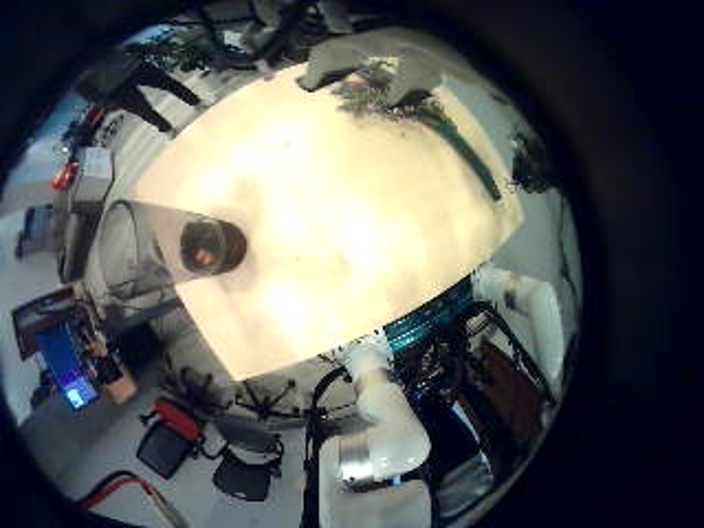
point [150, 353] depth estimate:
1403 mm.
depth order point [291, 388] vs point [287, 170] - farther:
Point [291, 388].
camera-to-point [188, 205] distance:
360 mm.
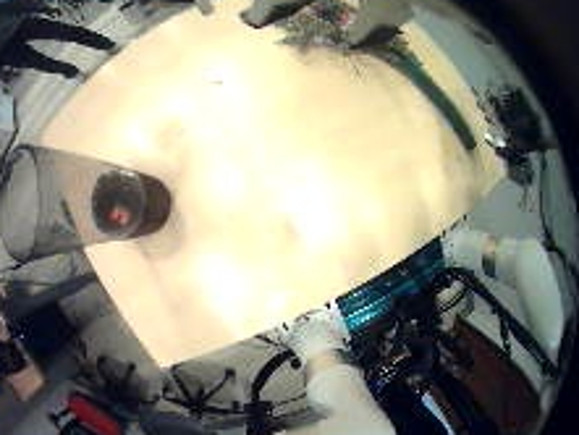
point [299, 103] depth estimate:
363 mm.
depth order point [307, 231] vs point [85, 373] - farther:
Point [85, 373].
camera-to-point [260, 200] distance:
351 mm.
